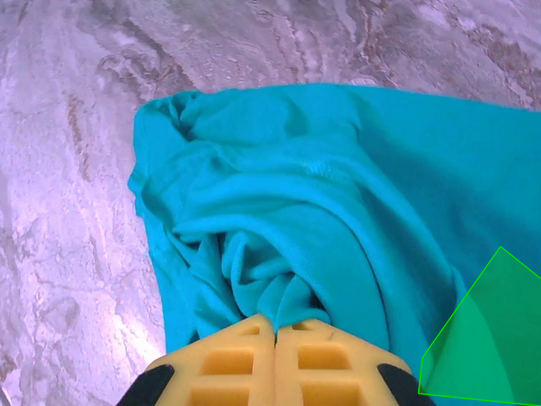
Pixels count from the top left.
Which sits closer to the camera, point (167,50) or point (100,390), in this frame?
Point (100,390)
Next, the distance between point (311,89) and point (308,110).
1 inch
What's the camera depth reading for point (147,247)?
11 inches
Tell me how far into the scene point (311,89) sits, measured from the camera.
11 inches
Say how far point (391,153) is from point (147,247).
9 inches
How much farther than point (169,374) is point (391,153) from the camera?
8 inches
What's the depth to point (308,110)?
11 inches
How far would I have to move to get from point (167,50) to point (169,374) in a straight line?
15 inches
